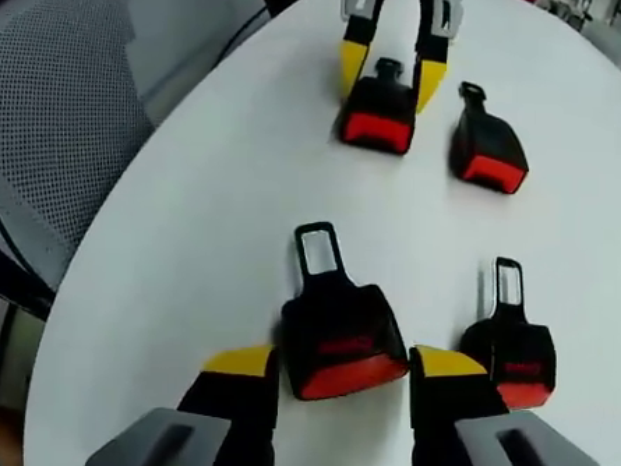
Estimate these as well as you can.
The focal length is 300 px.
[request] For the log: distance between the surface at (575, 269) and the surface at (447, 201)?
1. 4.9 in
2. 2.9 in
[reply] 1
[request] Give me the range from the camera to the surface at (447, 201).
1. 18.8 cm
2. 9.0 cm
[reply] 1
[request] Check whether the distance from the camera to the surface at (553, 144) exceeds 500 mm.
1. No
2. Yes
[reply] 1
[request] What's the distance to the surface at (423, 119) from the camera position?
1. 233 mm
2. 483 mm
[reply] 1
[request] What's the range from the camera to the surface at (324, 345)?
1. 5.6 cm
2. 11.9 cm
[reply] 2
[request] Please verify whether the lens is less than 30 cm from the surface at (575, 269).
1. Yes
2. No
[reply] 1
